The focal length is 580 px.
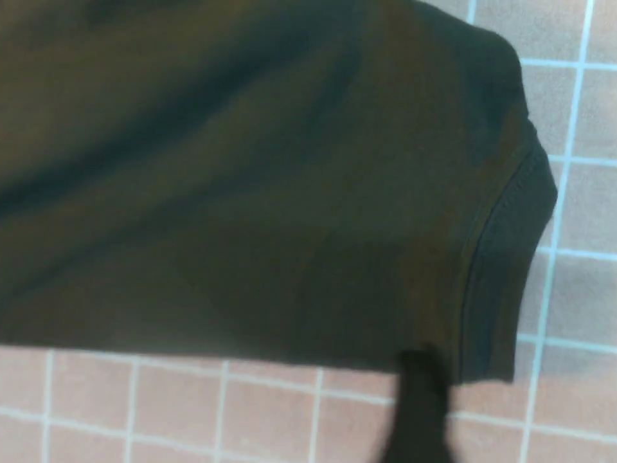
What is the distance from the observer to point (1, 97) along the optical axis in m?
0.286

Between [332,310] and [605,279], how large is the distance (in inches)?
4.68

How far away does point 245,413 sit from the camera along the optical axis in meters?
0.287

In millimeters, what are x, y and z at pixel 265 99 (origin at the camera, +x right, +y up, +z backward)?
(-19, 59, -264)

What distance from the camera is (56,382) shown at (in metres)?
0.308

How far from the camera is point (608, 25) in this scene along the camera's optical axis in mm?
245

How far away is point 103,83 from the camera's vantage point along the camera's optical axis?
0.900 ft

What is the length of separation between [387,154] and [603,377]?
135mm

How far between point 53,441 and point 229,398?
0.336 feet

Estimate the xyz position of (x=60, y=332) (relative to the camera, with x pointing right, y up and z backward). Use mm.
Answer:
(-125, -51, -298)

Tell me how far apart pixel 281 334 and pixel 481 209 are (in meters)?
0.107

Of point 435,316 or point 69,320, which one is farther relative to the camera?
point 69,320

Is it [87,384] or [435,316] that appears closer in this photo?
[435,316]

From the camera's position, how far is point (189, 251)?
0.277 metres

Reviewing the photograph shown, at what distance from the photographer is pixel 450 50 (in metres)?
0.250

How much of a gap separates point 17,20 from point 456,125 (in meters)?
0.212

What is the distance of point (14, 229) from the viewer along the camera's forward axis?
289mm

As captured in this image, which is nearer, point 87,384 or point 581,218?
point 581,218

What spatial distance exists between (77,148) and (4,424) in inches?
6.22

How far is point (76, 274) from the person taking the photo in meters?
0.289

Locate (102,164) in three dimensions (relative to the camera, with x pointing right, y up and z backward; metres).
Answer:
(-0.097, 0.031, -0.278)
